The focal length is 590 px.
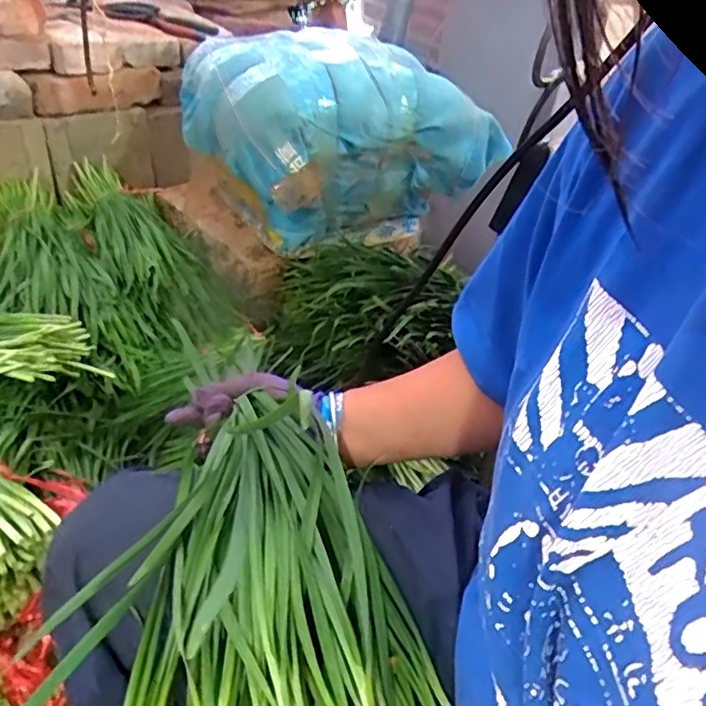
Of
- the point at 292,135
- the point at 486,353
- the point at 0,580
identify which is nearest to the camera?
the point at 486,353

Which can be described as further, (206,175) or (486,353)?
(206,175)

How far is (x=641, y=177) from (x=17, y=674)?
560 millimetres

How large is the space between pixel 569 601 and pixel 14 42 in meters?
1.18

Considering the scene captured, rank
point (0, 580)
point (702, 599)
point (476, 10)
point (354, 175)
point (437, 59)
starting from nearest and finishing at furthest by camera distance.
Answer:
1. point (702, 599)
2. point (0, 580)
3. point (354, 175)
4. point (476, 10)
5. point (437, 59)

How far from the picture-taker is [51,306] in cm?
86.1

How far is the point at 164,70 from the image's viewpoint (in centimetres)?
113.1

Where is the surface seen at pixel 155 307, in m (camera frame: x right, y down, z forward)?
(-0.304, -0.070, 0.908)

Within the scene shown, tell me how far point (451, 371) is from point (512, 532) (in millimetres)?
215

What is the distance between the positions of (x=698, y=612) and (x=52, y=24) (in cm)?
134.9

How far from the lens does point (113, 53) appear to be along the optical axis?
100.7 centimetres

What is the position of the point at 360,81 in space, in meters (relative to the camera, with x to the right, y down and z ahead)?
(0.012, -0.426, 0.928)

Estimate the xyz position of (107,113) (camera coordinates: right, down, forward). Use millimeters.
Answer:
(-468, -457, 1127)

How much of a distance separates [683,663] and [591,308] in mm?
128

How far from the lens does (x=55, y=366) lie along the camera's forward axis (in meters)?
0.72

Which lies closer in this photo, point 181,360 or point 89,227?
point 181,360

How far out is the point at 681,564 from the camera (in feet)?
0.62

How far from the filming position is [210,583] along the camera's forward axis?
359 mm

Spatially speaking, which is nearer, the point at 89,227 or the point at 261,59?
the point at 261,59

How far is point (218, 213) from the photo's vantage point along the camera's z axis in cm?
111.6

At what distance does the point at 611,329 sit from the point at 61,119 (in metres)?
1.11

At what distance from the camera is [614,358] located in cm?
23.5

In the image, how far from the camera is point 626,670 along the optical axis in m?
0.20
